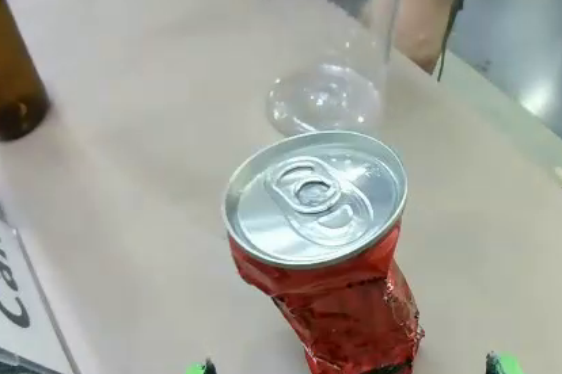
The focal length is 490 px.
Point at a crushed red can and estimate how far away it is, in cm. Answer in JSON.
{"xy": [315, 203], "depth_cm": 12.8}
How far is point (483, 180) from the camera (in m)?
0.292
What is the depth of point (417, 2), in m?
0.384
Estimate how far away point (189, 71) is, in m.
0.336
